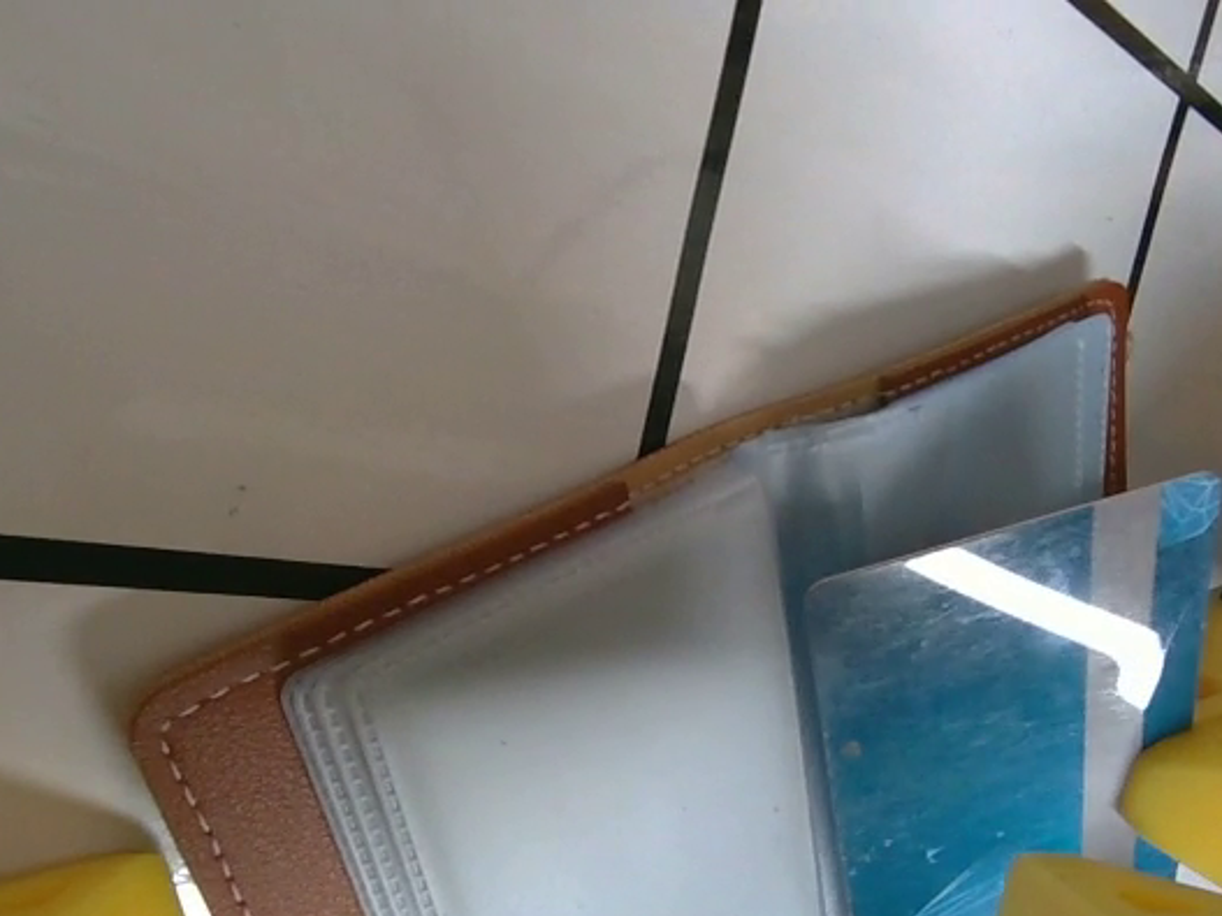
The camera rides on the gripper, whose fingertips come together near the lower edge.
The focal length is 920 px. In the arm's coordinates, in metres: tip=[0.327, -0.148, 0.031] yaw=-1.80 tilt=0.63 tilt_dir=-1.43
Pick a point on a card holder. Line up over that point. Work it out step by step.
Card holder: at (242, 812)
Spot straight below the gripper: (515, 834)
Gap right in the image ≈ -0.029 m
Gap up in the image ≈ 0.010 m
Image right, in the arm's axes = (cos(yaw), sin(yaw)) = (cos(-1.80), sin(-1.80)) = (-0.227, -0.974)
Image up, in the arm's axes = (-sin(yaw), cos(yaw)) = (0.974, -0.227)
Move = gap right * image right + gap up * image up = -0.029 * (-0.227, -0.974) + 0.010 * (0.974, -0.227) = (0.016, 0.026) m
New position = tip + move = (0.327, -0.148) + (0.016, 0.026) = (0.343, -0.122) m
Length of the move = sqrt(0.016^2 + 0.026^2) = 0.031 m
Lined up already (within 0.02 m)? 0.031 >= 0.02, so no
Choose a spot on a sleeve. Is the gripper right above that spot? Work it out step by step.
Sleeve: at (578, 764)
Spot straight below the gripper: (515, 834)
Gap right in the image ≈ 0.009 m
Gap up in the image ≈ 0.007 m
Image right, in the arm's axes = (cos(yaw), sin(yaw)) = (cos(-1.80), sin(-1.80)) = (-0.227, -0.974)
Image up, in the arm's axes = (-sin(yaw), cos(yaw)) = (0.974, -0.227)
Move = gap right * image right + gap up * image up = 0.009 * (-0.227, -0.974) + 0.007 * (0.974, -0.227) = (0.005, -0.010) m
New position = tip + move = (0.327, -0.148) + (0.005, -0.010) = (0.332, -0.158) m
Length of the move = sqrt(0.005^2 + (-0.010)^2) = 0.011 m
Lined up (within 0.02 m)? 0.011 < 0.02, so yes
